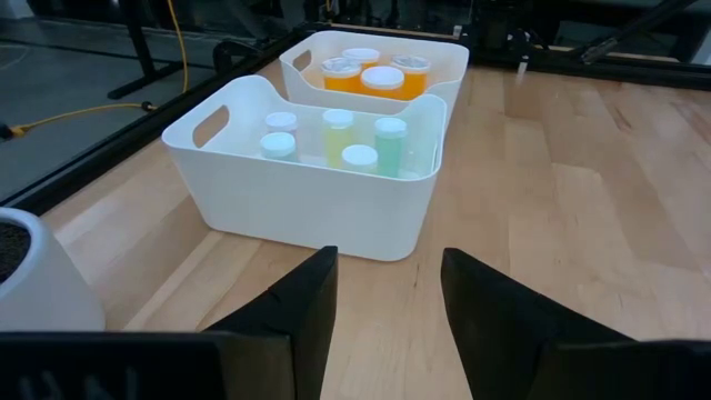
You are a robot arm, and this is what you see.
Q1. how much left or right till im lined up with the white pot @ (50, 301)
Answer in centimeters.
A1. left by 16.0

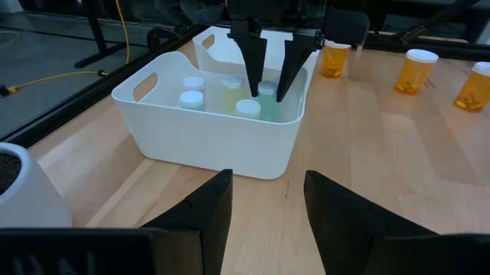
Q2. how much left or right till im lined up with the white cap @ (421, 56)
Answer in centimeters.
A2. right by 27.1

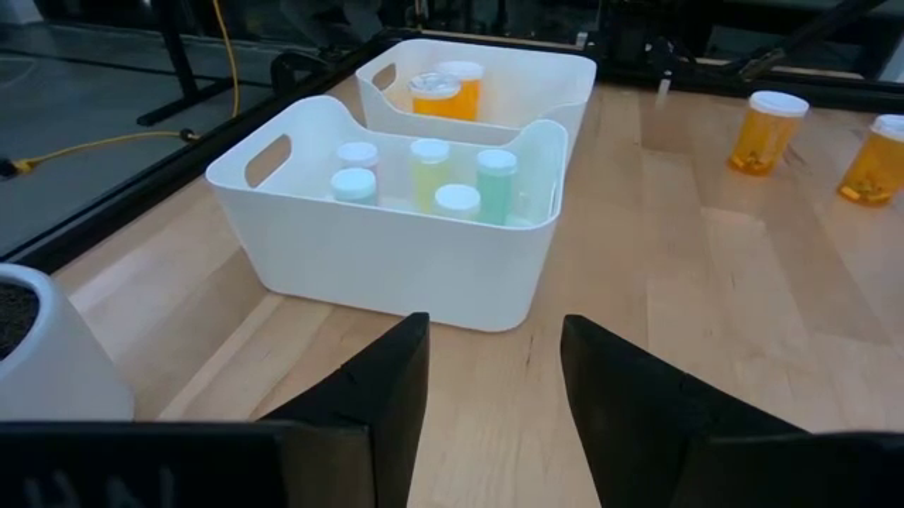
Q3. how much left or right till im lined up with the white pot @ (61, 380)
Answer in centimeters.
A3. left by 16.0

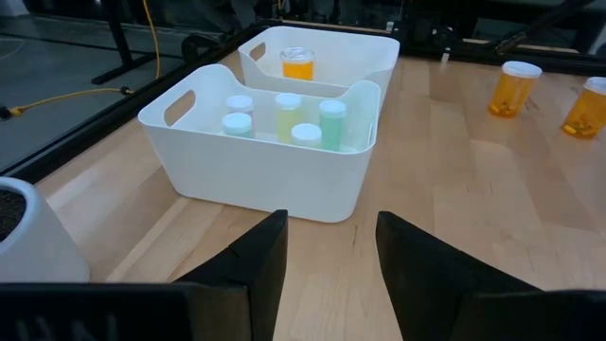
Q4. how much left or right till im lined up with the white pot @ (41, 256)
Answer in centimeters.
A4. left by 16.0

